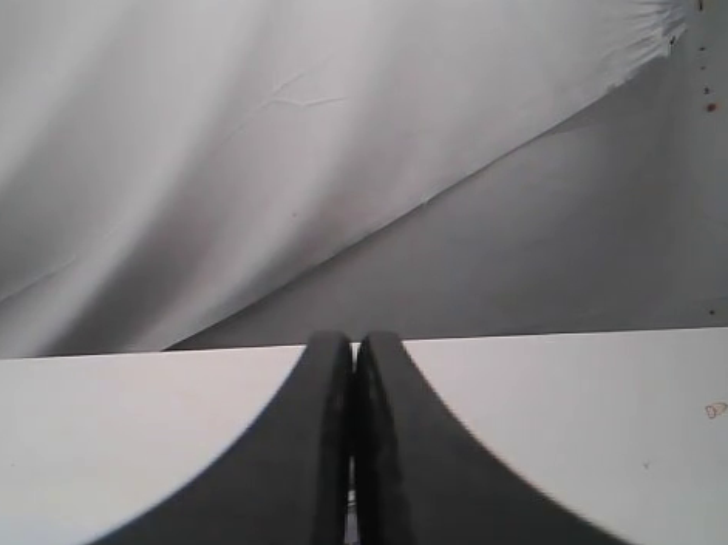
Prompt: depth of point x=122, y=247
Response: Maybe 110.5 cm.

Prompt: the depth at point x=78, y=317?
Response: Its depth is about 117.4 cm.

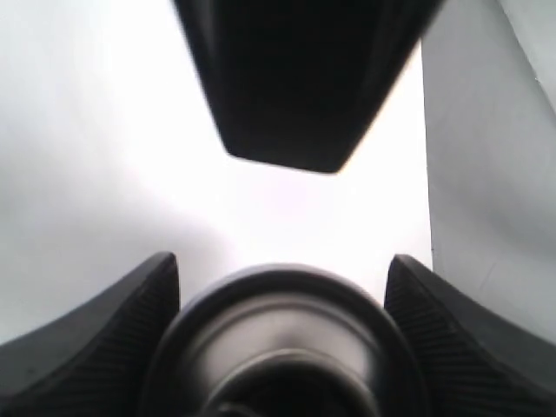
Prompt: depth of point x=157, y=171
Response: Maybe 19.7 cm.

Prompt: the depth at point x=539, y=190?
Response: Its depth is about 69.2 cm.

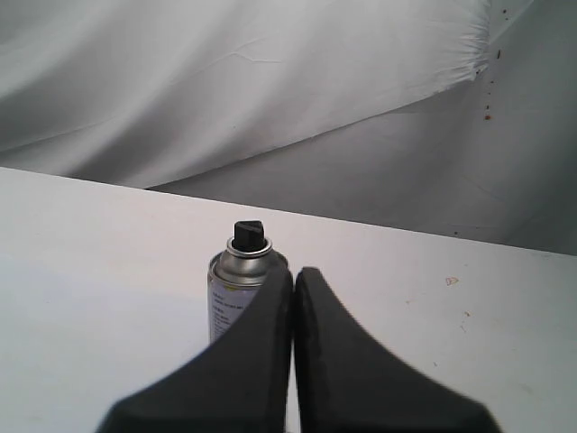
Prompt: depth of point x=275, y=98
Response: Maybe 95.8 cm.

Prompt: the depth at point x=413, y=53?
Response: Its depth is about 84.7 cm.

